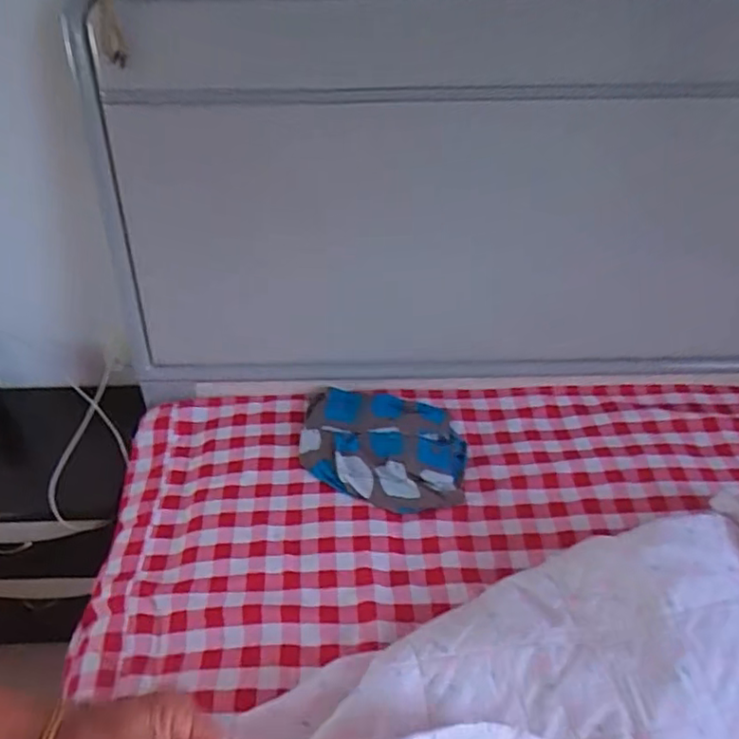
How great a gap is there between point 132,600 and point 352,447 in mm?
376

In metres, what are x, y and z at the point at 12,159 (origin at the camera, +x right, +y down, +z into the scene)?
(-0.588, -0.344, 1.023)

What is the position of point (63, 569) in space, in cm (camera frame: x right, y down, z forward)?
(-54.0, 35.3, 106.3)

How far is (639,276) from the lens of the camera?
1279 mm

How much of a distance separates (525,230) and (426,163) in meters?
0.287

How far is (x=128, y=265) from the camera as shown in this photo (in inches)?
41.94

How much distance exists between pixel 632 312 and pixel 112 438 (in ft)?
3.469

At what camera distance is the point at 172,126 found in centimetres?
88.0

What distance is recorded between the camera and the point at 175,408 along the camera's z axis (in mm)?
1058

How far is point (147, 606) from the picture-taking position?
2.566 feet

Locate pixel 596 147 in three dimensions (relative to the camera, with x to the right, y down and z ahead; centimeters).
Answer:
(36.5, -35.6, 101.7)

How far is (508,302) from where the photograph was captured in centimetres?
126.5

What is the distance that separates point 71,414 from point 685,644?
42.60 inches

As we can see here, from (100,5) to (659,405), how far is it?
1.027m

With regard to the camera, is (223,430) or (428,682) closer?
(428,682)

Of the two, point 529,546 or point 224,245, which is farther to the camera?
point 224,245

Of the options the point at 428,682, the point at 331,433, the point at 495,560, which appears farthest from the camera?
the point at 331,433

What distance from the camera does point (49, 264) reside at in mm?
1097

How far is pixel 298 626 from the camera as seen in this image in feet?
2.453

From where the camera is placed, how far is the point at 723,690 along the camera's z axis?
2.066ft

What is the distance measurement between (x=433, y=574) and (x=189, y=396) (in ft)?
1.727

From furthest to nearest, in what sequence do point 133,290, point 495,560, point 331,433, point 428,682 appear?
point 133,290 → point 331,433 → point 495,560 → point 428,682

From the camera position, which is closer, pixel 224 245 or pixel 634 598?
pixel 634 598
